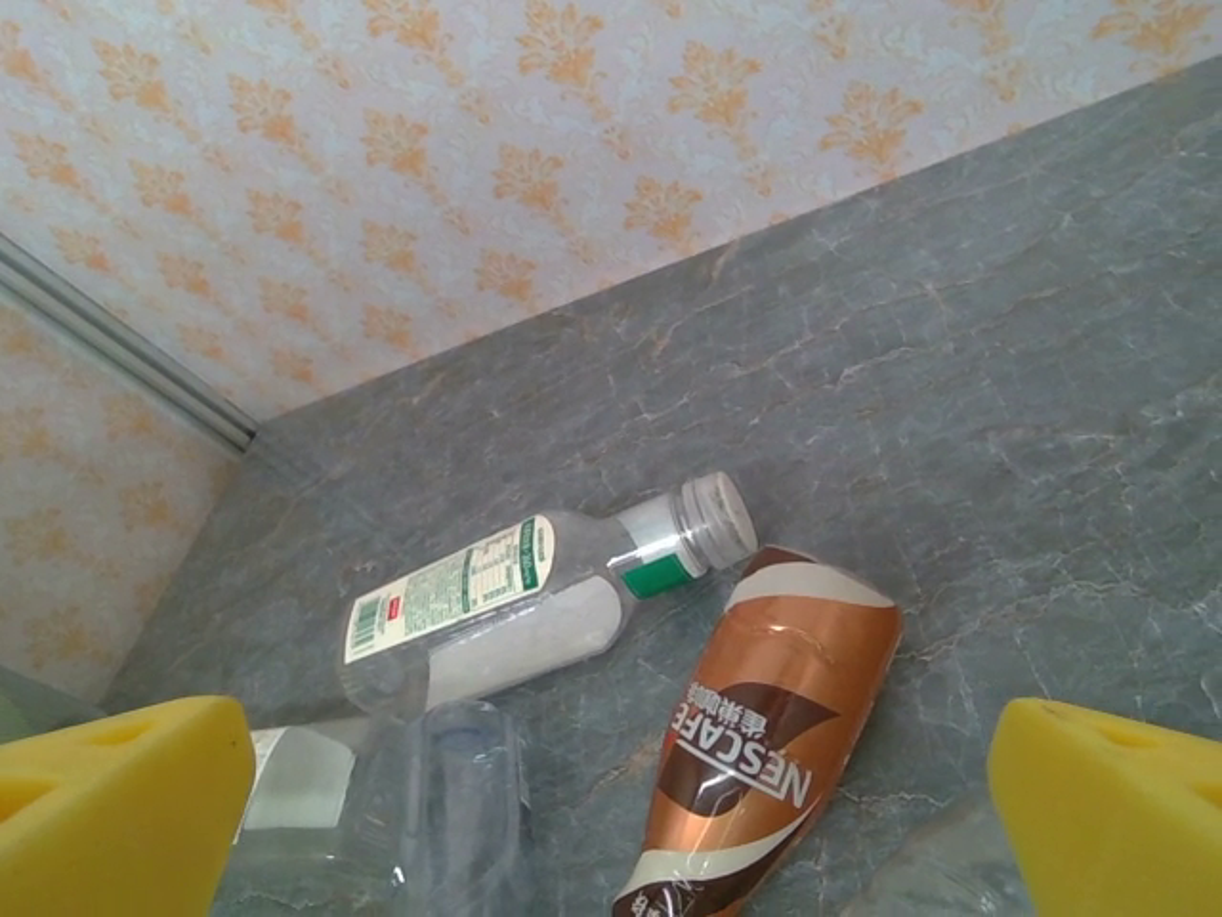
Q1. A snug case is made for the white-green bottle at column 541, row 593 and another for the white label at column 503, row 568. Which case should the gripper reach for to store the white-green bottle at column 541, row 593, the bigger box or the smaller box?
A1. The bigger box

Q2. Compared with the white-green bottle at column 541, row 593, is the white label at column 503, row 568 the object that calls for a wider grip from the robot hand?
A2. No

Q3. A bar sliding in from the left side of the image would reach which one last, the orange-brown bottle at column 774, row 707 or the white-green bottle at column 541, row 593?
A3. The orange-brown bottle

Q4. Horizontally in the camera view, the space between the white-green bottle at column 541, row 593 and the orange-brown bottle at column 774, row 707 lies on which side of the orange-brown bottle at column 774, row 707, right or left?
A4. Left

